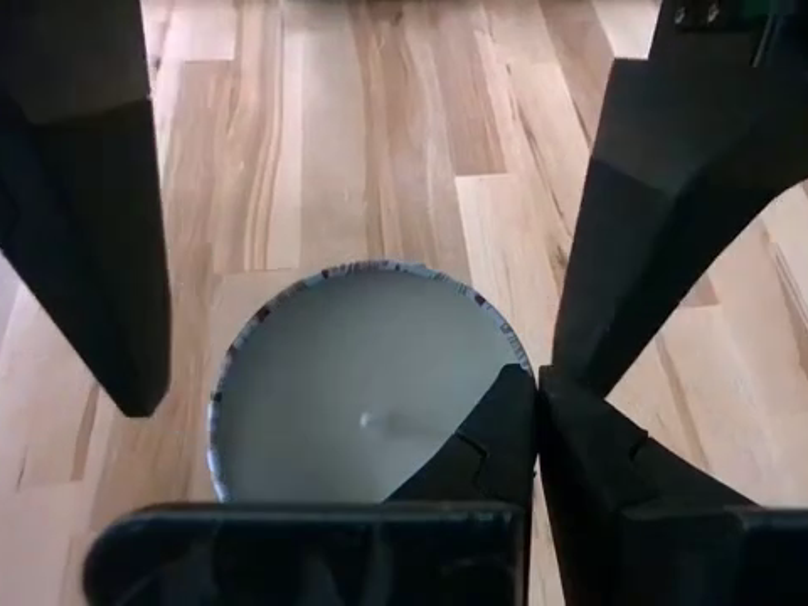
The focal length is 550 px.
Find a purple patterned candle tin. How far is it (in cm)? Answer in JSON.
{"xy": [366, 359], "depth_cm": 10.6}
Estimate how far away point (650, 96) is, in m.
0.097
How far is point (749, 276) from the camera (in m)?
0.325
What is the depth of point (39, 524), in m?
0.221
